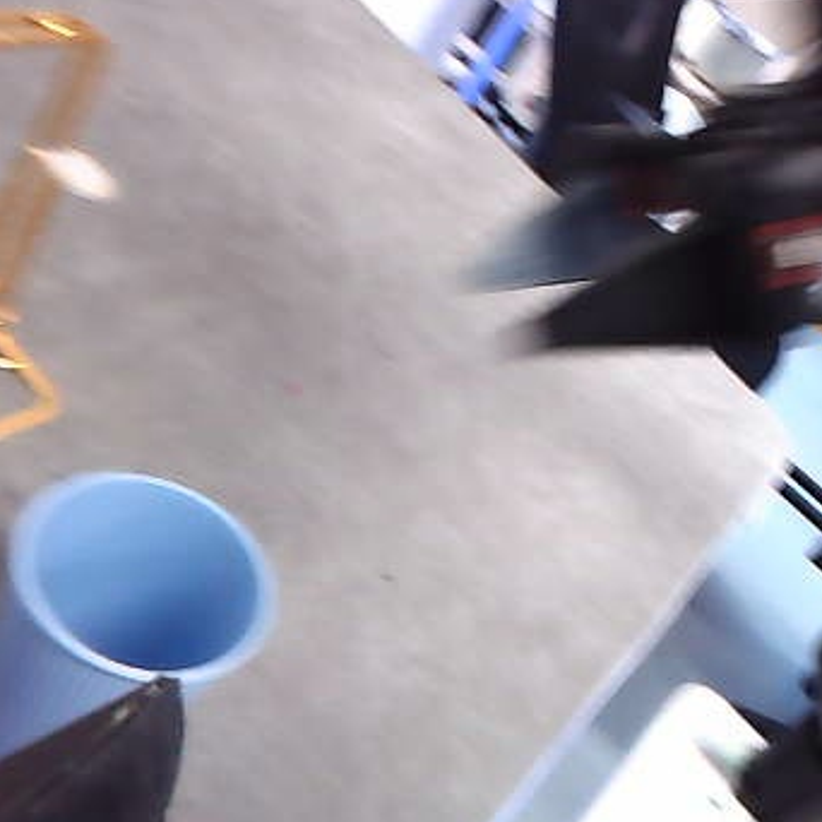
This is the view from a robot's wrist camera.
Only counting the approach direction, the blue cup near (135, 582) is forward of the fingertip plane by 260 mm.
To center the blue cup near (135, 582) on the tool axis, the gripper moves 157 mm to the left and 107 mm down.
